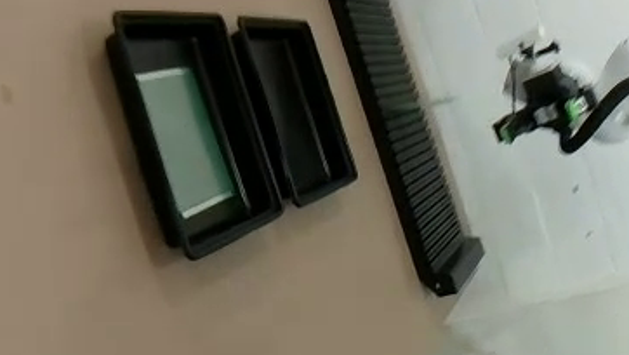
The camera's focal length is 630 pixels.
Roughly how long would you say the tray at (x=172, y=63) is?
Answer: 187mm
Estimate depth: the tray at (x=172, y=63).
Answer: 495mm
